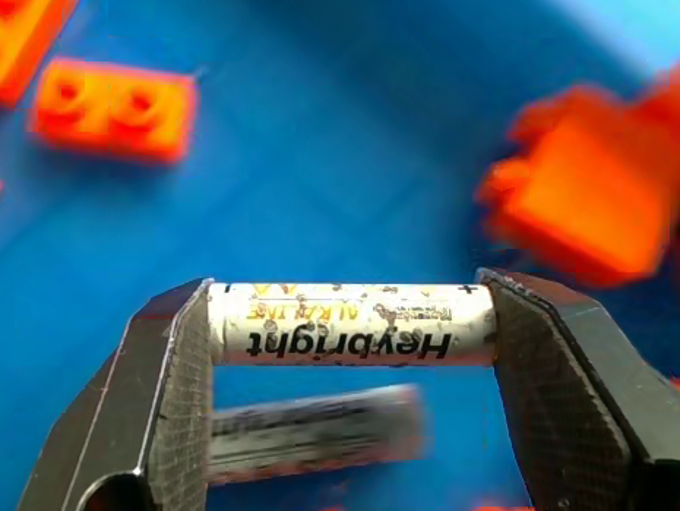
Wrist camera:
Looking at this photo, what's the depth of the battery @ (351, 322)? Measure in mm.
98 mm
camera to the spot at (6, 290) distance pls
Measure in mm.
120 mm
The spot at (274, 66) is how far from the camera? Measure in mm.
136 mm
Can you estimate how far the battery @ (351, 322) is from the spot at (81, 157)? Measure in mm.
75 mm
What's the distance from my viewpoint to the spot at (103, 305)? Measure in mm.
122 mm
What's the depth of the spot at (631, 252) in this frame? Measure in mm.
120 mm
